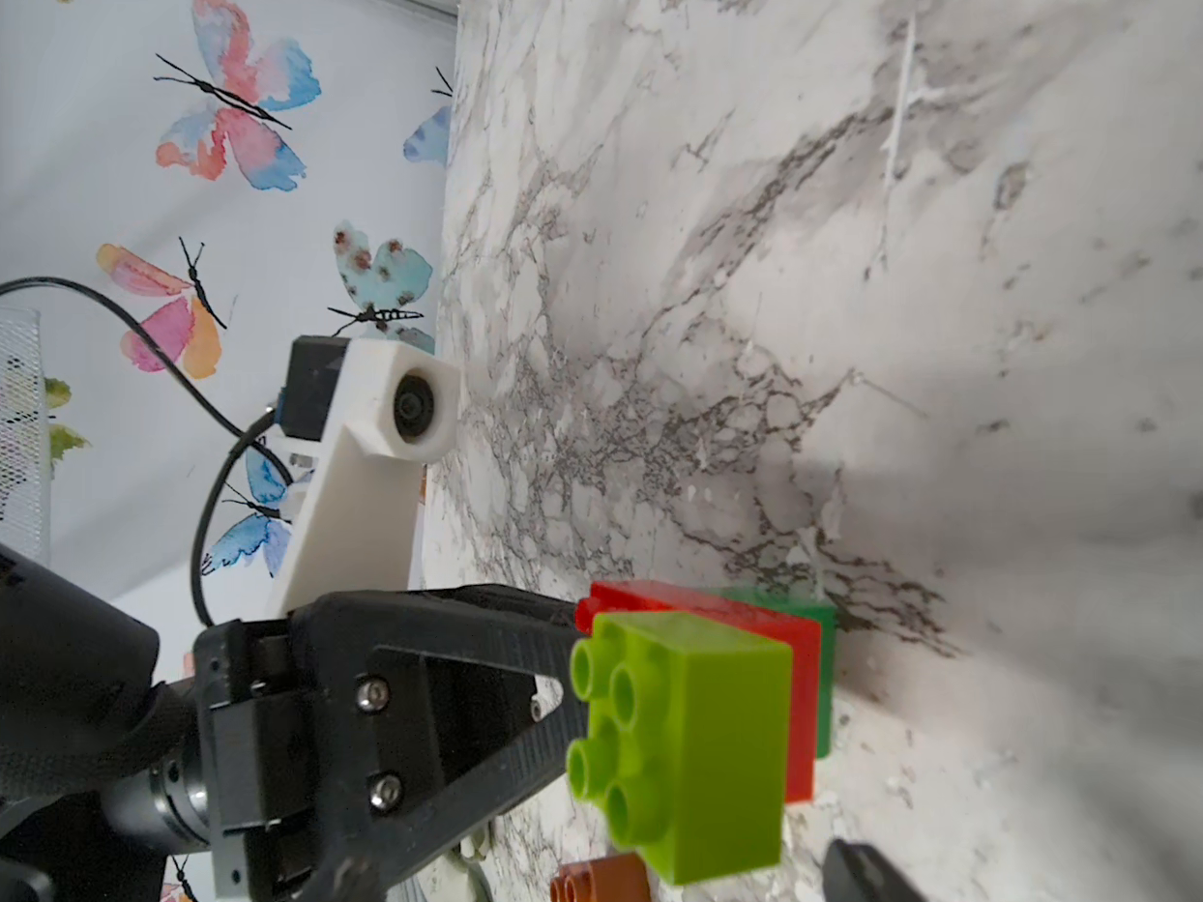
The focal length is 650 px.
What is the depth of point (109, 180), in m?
0.565
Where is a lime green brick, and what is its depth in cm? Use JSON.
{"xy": [681, 757], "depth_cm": 9.1}
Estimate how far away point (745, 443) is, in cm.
17.4
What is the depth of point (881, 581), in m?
0.132
